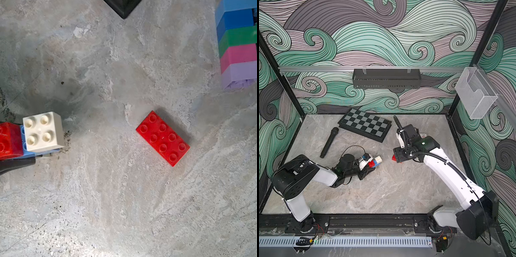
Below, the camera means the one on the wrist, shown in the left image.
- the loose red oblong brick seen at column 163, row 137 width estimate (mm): 31
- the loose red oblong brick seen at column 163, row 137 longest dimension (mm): 63
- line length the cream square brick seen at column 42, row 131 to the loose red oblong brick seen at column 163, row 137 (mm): 138
